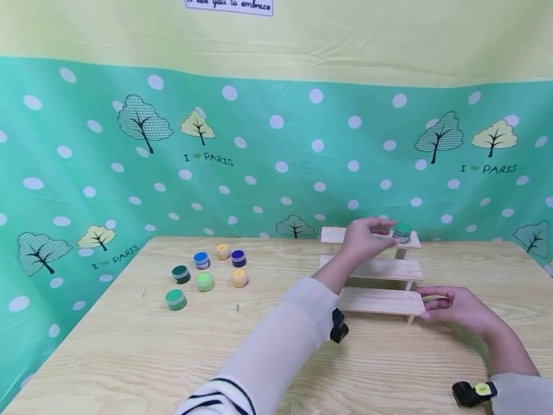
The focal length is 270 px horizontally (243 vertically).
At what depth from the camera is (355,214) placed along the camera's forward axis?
2.043 feet

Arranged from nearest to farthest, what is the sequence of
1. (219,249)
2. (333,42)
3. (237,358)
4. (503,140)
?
1. (237,358)
2. (333,42)
3. (503,140)
4. (219,249)

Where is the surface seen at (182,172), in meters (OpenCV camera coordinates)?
(-0.210, -0.086, 0.630)

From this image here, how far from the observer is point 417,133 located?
0.527 metres

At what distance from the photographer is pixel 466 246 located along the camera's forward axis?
65.0cm

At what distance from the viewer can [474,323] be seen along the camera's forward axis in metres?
0.397

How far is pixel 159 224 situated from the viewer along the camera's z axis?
0.764 meters

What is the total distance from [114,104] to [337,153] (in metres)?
0.441

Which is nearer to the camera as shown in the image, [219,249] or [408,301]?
[408,301]

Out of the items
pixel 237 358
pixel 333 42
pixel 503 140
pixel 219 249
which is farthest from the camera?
pixel 219 249

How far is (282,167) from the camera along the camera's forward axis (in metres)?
0.566

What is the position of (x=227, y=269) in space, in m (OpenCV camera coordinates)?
(-0.115, 0.164, 0.660)

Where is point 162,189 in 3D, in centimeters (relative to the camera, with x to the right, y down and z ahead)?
(-27.2, -4.7, 68.0)

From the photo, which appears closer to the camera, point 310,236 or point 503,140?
point 503,140

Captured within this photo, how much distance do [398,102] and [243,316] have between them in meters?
0.547

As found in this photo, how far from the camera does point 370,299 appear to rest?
492mm

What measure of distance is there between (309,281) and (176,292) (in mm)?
325

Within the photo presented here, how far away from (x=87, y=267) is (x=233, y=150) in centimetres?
47.7

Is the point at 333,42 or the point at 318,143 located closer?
the point at 333,42

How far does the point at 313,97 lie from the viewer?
493 mm

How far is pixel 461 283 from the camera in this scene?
1.797 ft

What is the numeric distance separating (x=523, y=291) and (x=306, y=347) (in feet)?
1.749

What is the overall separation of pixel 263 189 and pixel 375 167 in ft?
0.849
